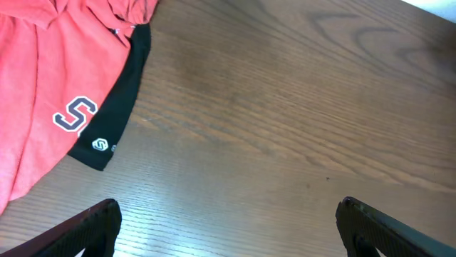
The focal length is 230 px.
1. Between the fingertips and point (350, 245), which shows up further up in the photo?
The fingertips.
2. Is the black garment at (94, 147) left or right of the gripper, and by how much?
Left by 182 millimetres.
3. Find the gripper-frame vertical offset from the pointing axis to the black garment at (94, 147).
Down by 87 millimetres.
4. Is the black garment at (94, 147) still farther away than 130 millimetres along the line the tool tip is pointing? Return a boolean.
True
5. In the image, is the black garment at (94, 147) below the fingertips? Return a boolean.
False.
